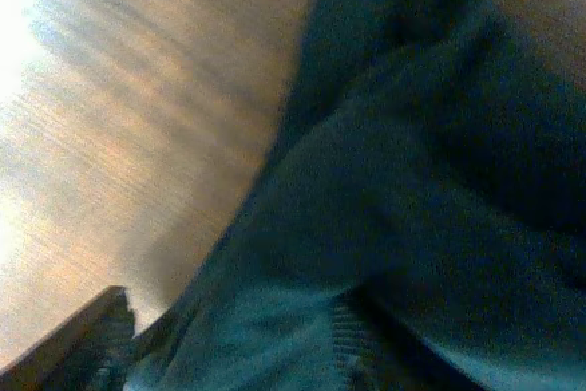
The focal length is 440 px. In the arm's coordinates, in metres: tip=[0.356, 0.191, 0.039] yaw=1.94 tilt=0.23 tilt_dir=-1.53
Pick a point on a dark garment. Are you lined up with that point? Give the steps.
Dark garment: at (456, 196)
Where the gripper would land: (263, 208)
Gap right in the image ≈ 0.049 m
Gap up in the image ≈ 0.020 m
Image right, in the arm's axes = (cos(yaw), sin(yaw)) = (cos(1.94), sin(1.94)) = (-0.361, 0.933)
Image up, in the arm's axes = (-sin(yaw), cos(yaw)) = (-0.933, -0.361)
Move = gap right × image right + gap up × image up = 0.049 × (-0.361, 0.933) + 0.020 × (-0.933, -0.361) = (-0.036, 0.038) m
Goal = tip + move = (0.356, 0.191) + (-0.036, 0.038) = (0.320, 0.229) m
Length of the move = √((-0.036)² + 0.038²) = 0.052 m
Lined up (within 0.02 m)? 0.052 ≥ 0.02, so no
